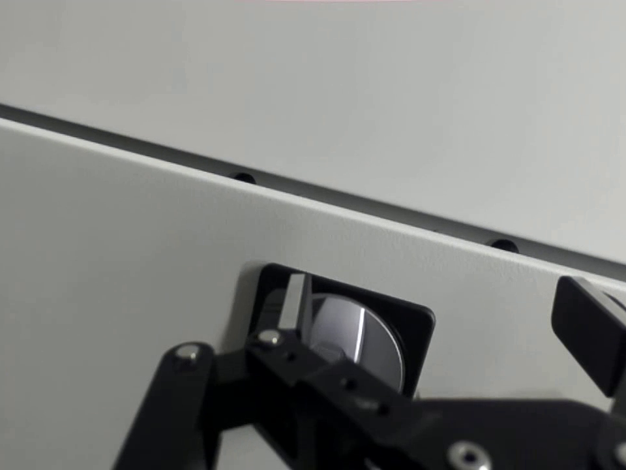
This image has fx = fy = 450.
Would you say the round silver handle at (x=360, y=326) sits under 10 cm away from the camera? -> nope
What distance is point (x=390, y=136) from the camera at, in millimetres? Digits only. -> 217
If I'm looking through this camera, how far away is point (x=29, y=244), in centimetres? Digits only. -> 27.1
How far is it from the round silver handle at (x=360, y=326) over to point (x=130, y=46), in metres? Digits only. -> 0.189
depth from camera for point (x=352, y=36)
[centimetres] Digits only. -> 21.5
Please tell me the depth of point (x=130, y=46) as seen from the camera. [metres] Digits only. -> 0.242
